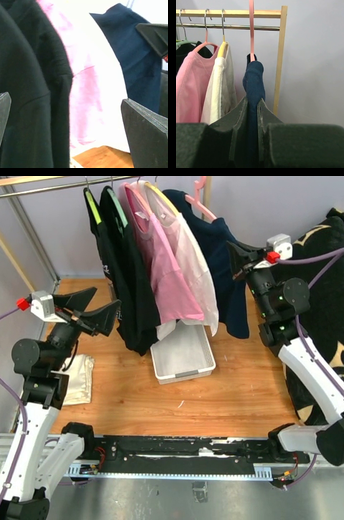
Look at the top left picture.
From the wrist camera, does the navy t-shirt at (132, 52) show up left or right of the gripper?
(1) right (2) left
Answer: 1
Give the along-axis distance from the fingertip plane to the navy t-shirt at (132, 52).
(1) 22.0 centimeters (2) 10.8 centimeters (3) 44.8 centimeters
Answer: 1
